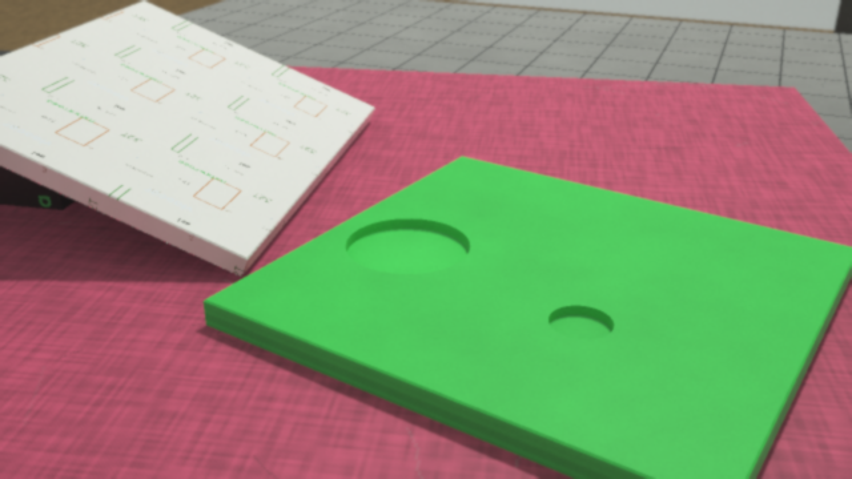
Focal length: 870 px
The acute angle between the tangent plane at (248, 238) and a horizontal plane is 22°.
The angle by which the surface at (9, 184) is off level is 90°.
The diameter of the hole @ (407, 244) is 4.0 cm.
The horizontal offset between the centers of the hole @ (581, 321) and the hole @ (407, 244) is 6.7 cm.
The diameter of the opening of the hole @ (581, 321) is 1.8 cm.
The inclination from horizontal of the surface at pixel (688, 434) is 0°.
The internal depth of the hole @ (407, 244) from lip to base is 0.4 cm.
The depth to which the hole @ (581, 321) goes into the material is 0.3 cm.
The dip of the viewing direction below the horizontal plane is 26°.
